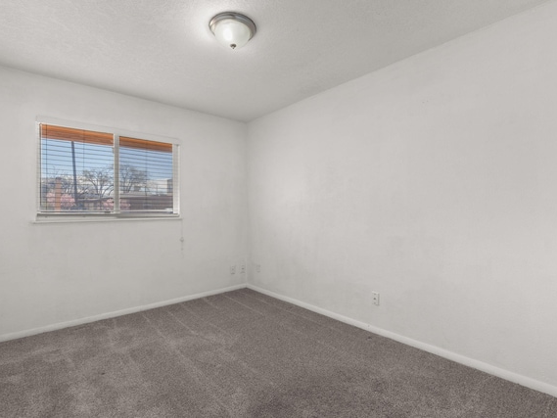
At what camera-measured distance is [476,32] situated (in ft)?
7.38

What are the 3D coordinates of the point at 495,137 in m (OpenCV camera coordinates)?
(1.57, -0.52, 2.16)

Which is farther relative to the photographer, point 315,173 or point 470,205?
point 315,173

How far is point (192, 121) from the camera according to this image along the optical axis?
3983mm

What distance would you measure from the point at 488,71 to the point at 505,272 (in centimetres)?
146

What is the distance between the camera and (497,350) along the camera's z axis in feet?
7.08

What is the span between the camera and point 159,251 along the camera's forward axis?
3.69 m

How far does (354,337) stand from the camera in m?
2.81

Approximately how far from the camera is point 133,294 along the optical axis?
350cm

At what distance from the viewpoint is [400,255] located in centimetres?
271

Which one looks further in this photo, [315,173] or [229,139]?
[229,139]

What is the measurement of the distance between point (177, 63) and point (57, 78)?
4.40ft

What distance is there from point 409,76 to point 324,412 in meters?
2.69

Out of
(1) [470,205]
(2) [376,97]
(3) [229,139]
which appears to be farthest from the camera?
(3) [229,139]

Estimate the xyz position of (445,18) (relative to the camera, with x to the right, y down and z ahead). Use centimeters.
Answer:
(118, -135, 211)

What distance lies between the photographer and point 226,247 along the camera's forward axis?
432 centimetres

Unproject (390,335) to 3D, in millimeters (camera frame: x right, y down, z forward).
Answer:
(1039, 1176, 2779)

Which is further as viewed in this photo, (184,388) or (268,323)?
(268,323)

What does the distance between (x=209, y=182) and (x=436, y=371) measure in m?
3.27

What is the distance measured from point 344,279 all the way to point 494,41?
239 cm

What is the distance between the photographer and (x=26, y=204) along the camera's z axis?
2.86 meters

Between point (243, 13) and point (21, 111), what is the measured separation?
2365 mm

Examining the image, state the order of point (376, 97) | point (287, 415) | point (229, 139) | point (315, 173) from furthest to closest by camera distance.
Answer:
point (229, 139)
point (315, 173)
point (376, 97)
point (287, 415)
